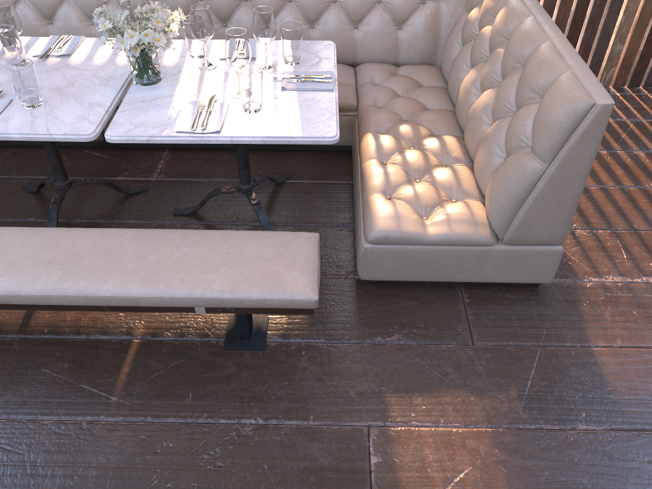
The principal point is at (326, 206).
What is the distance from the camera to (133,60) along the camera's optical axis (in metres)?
2.08

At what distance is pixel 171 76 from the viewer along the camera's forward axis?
7.28 ft

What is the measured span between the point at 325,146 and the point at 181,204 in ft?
2.67

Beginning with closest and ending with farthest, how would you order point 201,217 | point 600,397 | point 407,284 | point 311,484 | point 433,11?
point 311,484 → point 600,397 → point 407,284 → point 201,217 → point 433,11

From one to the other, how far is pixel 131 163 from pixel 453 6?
1888 mm

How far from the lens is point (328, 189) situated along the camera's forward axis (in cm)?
276

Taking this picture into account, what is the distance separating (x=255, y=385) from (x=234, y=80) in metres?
1.14

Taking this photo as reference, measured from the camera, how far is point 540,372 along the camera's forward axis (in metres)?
1.98

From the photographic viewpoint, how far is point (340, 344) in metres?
2.06

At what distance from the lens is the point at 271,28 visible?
6.99 ft

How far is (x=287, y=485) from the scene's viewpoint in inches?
65.7

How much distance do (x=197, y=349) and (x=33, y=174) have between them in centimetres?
145

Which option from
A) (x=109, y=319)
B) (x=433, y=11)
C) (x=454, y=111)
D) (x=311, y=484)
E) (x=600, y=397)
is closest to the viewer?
(x=311, y=484)

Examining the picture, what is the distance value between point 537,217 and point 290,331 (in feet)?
3.24

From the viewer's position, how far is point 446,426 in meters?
1.82

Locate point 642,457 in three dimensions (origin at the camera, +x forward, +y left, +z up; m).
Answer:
(1.74, -0.98, -0.78)

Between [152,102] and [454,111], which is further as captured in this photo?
[454,111]

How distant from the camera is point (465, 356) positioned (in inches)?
79.6

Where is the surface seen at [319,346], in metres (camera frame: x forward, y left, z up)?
(2.05, 0.02, -0.51)

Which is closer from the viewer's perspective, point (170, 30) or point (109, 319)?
point (170, 30)

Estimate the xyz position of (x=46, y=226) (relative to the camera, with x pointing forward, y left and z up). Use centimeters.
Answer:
(254, 126, -9)

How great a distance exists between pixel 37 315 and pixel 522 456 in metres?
1.79
